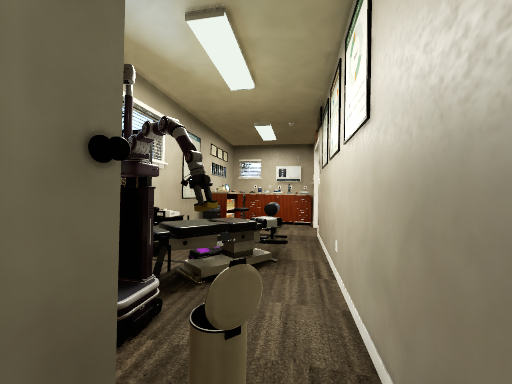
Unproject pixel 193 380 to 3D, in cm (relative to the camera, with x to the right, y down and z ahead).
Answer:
(-24.4, 73.6, 85.7)

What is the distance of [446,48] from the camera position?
624 millimetres

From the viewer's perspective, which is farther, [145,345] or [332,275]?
[332,275]

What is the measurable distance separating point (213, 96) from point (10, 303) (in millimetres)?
3677

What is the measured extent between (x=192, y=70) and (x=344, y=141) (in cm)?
214.6

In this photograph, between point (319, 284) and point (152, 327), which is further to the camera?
point (319, 284)

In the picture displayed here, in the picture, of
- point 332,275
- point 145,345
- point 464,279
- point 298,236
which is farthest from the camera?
point 298,236

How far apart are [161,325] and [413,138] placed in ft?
5.614

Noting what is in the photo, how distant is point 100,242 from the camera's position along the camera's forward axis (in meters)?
0.497

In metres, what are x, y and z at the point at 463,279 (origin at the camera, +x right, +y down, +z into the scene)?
(0.514, 0.217, 0.544)

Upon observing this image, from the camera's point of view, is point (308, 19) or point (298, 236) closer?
point (308, 19)

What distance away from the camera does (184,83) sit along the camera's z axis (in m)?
3.166

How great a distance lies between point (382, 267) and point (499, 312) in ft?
2.112

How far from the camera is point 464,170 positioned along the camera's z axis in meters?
0.547

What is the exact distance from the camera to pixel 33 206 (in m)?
0.370

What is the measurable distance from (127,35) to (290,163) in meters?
5.217

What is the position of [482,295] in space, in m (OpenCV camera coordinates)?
(0.503, 0.230, 0.487)

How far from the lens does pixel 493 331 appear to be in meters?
0.459

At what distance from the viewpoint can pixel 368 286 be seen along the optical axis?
1271 millimetres

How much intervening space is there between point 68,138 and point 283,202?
6.042 metres

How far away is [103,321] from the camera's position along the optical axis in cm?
50.9

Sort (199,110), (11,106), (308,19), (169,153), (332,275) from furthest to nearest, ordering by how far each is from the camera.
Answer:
(199,110), (169,153), (332,275), (308,19), (11,106)

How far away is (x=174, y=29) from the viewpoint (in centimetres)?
212.1
